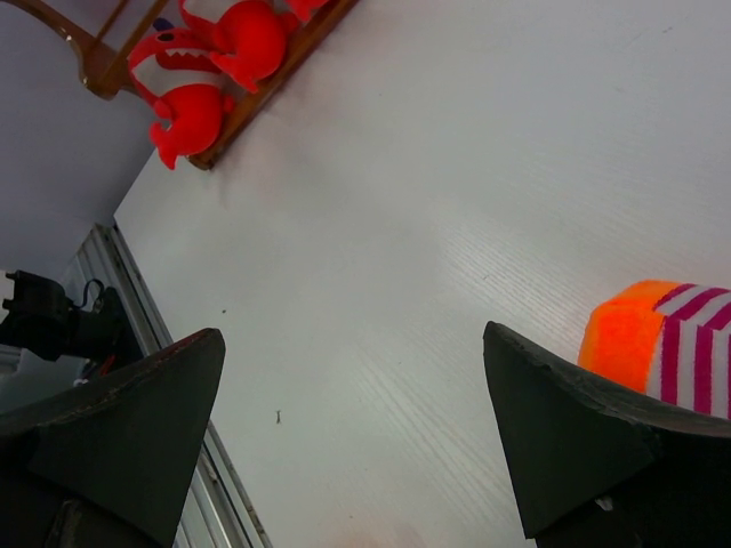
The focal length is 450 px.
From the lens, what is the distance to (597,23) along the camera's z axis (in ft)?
1.151

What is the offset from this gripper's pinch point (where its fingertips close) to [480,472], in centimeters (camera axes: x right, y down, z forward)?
(8.0, 11.1, 15.1)

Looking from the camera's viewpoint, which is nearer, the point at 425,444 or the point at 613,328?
the point at 613,328

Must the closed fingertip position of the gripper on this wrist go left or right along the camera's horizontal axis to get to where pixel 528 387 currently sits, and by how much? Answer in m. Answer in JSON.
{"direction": "right", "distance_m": 0.043}

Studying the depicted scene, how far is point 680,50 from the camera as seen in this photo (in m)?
0.308

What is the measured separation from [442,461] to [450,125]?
284 mm

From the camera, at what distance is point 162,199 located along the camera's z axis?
0.700 metres

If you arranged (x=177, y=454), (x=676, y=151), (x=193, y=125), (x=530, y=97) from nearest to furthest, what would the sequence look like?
(x=177, y=454), (x=676, y=151), (x=530, y=97), (x=193, y=125)

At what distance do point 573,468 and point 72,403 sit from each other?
95mm

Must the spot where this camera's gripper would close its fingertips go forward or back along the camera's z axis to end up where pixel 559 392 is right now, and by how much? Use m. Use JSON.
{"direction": "back", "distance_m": 0.059}

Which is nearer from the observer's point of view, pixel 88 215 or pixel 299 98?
pixel 299 98

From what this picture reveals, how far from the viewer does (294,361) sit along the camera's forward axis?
43.1 cm

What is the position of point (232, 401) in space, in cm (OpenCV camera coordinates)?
(-14.0, 12.8, 46.5)

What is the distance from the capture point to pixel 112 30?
0.598 metres

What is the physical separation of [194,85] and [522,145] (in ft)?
1.399

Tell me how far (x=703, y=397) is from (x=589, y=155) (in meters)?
0.195

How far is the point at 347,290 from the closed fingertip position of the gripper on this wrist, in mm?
270

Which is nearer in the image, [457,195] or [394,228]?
[457,195]

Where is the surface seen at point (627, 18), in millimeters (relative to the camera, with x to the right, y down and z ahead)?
(196, -196, 338)

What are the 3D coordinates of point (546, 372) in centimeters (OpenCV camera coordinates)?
(3.9, 2.1, 9.8)

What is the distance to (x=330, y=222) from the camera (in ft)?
1.508

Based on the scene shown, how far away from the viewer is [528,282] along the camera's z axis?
32.1cm

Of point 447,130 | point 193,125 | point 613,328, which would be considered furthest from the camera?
point 193,125

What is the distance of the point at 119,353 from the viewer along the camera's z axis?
0.614 m

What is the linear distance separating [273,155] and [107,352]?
352 millimetres

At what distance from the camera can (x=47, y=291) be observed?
55.0cm

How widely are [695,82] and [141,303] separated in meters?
0.660
